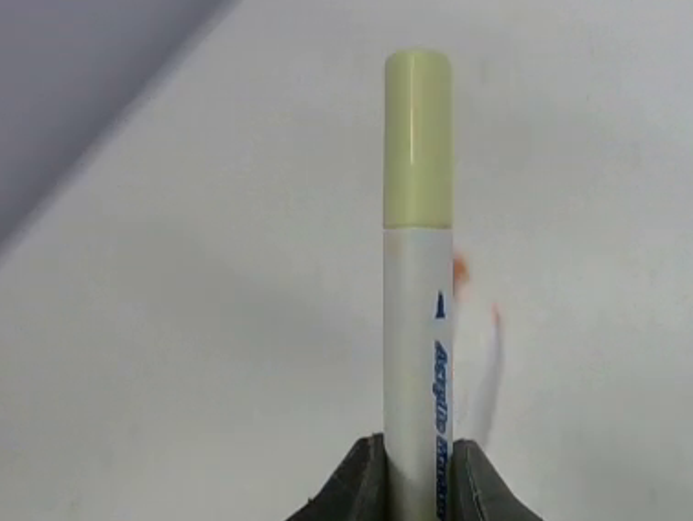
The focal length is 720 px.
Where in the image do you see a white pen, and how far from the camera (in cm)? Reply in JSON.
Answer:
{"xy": [424, 376], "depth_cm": 12.1}

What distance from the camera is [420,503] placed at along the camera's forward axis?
12.0 cm

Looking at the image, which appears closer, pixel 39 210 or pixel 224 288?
pixel 224 288

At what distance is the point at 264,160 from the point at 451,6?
18.1 cm

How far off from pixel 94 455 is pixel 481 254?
0.872 feet

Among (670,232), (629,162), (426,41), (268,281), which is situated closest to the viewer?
(670,232)

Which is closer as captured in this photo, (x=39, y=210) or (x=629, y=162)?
(x=629, y=162)

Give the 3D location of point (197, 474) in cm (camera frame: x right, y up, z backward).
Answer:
(-8.4, -12.0, -40.5)

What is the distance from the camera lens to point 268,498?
374 mm

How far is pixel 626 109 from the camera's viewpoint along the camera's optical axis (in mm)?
422

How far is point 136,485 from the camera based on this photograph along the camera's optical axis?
420 mm

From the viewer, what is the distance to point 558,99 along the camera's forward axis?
17.75 inches

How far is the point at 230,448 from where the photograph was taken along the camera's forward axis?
0.41m

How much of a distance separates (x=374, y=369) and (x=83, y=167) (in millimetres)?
381

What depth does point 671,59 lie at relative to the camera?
1.406ft

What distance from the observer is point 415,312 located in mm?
121

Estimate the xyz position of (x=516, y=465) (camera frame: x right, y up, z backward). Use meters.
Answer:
(0.079, -0.095, -0.324)

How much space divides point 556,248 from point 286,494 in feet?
0.64
